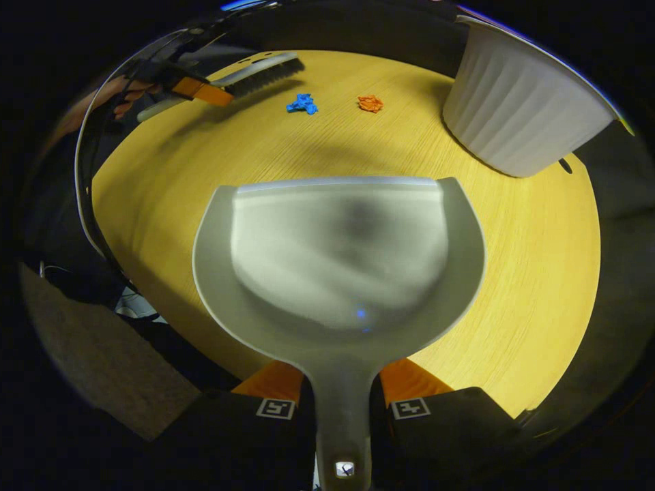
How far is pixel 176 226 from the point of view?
23.3 centimetres

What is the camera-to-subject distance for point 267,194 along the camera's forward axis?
0.596 ft

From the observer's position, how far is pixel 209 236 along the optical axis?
0.157m

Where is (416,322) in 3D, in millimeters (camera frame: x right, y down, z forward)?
(60, 60, 131)

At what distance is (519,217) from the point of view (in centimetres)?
20.2

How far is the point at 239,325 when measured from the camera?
0.411ft

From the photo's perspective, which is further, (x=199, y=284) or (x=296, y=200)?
(x=296, y=200)

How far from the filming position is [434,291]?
0.473ft

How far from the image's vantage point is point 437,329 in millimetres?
109

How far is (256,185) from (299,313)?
130 millimetres

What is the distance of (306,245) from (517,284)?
24.3 centimetres

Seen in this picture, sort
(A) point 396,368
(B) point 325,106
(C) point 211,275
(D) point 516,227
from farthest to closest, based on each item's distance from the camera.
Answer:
(B) point 325,106 > (D) point 516,227 > (C) point 211,275 > (A) point 396,368

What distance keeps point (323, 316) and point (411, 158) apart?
228 millimetres

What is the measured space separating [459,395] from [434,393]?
15 mm

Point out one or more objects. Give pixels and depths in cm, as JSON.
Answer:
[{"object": "dustpan", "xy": [340, 260], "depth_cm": 16.6}]

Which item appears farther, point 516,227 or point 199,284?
point 516,227

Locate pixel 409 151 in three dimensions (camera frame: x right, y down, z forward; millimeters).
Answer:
(102, -138, 241)

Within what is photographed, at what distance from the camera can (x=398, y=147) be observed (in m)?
0.243
